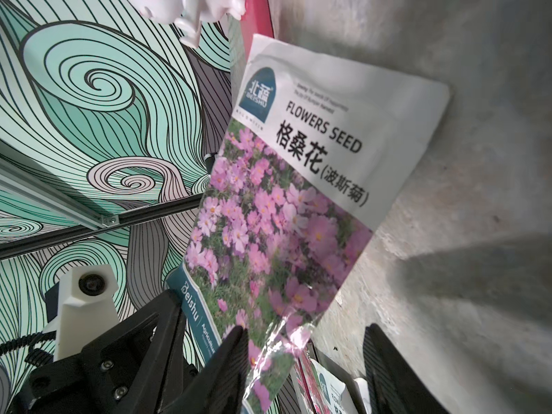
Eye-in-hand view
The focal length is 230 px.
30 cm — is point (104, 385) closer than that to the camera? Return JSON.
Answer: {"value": true}
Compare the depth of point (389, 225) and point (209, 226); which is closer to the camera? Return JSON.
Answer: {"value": "point (389, 225)"}
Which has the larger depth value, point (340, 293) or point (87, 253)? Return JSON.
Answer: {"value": "point (87, 253)"}
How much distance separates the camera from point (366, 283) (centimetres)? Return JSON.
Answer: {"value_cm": 12.1}
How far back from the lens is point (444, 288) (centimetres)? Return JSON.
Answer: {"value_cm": 7.3}
